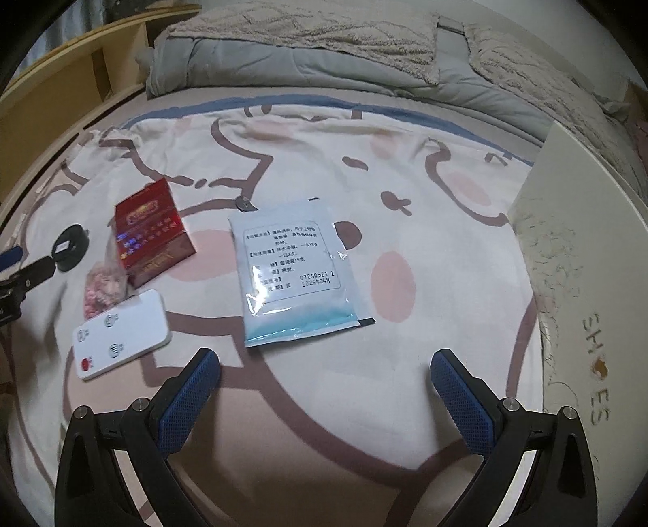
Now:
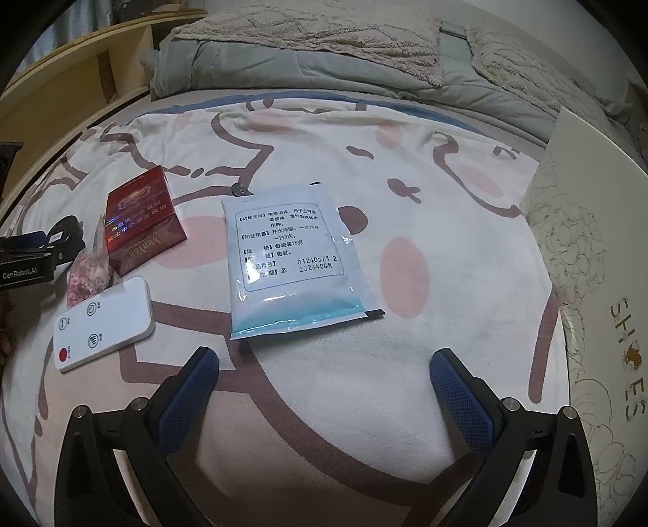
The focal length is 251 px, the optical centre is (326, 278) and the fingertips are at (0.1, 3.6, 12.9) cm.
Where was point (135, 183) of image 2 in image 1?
[142, 197]
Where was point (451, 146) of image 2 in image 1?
[443, 154]
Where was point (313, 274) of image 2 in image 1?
[314, 288]
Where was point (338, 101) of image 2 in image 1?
[335, 108]
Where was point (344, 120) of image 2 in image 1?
[340, 128]
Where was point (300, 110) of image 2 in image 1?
[297, 117]
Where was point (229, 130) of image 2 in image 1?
[229, 138]
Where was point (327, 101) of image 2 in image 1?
[325, 107]
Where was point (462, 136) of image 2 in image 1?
[455, 142]
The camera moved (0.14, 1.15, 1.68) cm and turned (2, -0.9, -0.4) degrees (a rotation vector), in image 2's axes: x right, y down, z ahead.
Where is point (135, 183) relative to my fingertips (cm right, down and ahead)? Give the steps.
Match in image 1: (142, 197)
Lens distortion: too large to triangulate
Depth by eye ≈ 14.4 cm
Right of the camera ≈ -15.0 cm
Down from the camera ≈ -7.5 cm
From the fingertips = (right, down, depth) − fingertips = (-15.0, -7.5, 14.4) − (0.1, 3.6, 12.9) = (-15.1, -11.1, 1.5) cm
Would the fingertips close on that exact spot? no
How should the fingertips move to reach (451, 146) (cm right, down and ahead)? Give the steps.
Match in image 1: (443, 154)
Lens distortion: too large to triangulate
Depth by eye ≈ 20.3 cm
Right of the camera ≈ 12.6 cm
Down from the camera ≈ -13.3 cm
From the fingertips = (right, down, depth) − fingertips = (12.6, -13.3, 20.3) − (0.1, 3.6, 12.9) = (12.5, -16.9, 7.4) cm
Would the fingertips close on that exact spot? no
